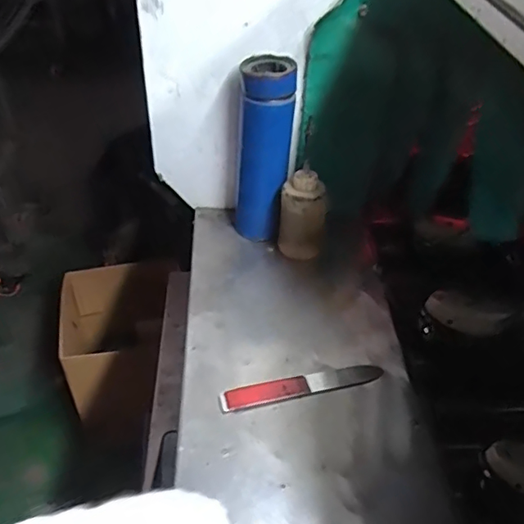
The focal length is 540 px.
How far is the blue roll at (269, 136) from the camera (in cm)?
66.8
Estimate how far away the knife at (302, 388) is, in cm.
53.9
